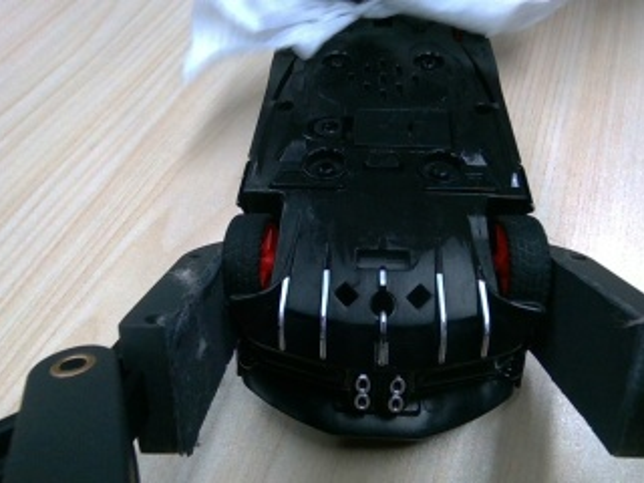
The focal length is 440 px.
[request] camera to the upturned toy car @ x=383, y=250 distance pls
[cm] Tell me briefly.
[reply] Close to 7.8 centimetres.
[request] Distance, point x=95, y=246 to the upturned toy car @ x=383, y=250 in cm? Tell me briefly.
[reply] Close to 11.4 centimetres.
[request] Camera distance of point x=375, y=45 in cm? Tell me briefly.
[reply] About 11.9 centimetres from the camera.
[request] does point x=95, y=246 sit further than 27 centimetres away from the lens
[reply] no
